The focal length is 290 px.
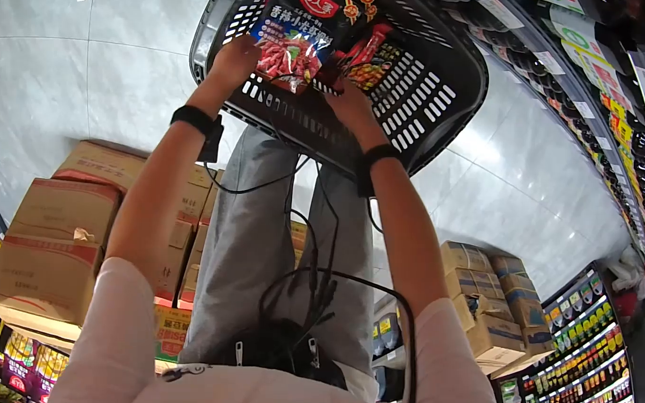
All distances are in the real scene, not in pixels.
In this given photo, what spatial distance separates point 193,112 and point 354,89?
0.864 ft

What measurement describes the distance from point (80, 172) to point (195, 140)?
0.917m

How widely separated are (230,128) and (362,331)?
0.851 metres

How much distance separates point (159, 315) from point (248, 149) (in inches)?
20.51

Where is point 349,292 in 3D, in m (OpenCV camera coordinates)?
(0.050, 0.159, 0.494)

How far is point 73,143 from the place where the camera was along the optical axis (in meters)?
0.903

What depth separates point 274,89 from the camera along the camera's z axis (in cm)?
61.4

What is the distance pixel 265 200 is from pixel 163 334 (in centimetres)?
47.4

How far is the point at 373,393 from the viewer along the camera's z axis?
1.333ft

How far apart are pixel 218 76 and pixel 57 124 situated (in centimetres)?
112.1

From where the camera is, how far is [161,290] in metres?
0.687

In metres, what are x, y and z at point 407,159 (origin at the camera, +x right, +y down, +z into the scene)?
(0.190, -0.092, 0.628)

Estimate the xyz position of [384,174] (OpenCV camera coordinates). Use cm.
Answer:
(8.1, -3.5, 37.6)

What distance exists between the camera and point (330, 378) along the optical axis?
33.0 centimetres

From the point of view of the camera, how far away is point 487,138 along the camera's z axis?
1.094m

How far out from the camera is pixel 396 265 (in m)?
0.325

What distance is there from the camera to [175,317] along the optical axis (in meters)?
0.677

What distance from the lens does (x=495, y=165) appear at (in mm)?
1160
